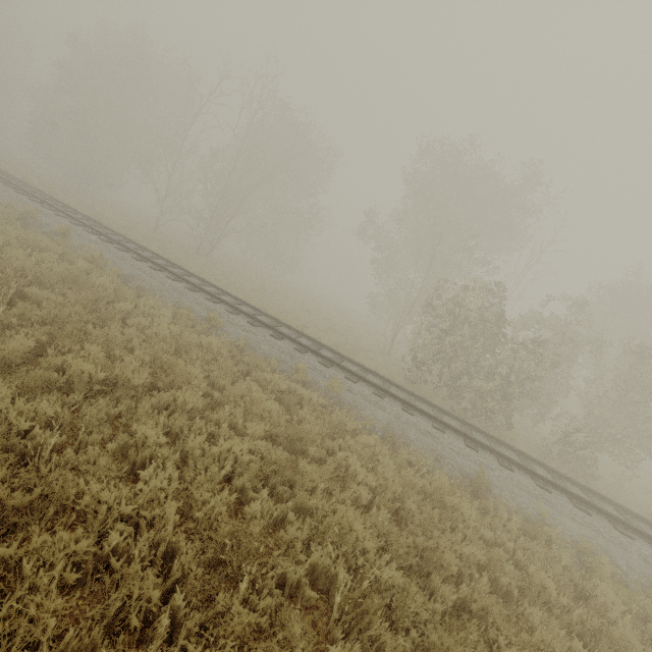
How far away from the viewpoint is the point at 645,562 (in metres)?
7.58

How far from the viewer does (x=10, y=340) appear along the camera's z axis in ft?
17.1

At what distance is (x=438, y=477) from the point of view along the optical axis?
23.9 ft

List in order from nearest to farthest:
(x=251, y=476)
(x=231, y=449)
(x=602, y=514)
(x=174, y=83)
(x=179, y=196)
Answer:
(x=251, y=476)
(x=231, y=449)
(x=602, y=514)
(x=179, y=196)
(x=174, y=83)

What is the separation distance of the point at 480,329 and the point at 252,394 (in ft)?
34.7

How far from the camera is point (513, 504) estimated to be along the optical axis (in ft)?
25.1

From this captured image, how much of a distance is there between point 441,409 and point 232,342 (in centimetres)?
741

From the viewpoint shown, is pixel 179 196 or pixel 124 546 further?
pixel 179 196

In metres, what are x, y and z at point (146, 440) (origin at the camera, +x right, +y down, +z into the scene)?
(-2.54, 1.62, 4.60)

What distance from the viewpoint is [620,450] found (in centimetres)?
1371

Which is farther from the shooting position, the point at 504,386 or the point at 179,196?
the point at 179,196

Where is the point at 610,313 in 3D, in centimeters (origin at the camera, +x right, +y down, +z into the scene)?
(1810, -81, 2072)

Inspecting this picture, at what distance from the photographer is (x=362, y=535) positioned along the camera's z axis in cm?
427

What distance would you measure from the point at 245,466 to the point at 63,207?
19.2 meters

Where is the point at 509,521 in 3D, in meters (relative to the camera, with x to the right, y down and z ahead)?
(4.11, 4.36, 7.29)

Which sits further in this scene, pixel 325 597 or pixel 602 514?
pixel 602 514

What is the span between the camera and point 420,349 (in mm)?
14430

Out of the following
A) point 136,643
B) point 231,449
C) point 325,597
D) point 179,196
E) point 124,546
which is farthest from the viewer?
point 179,196

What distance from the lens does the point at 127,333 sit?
7.53 metres
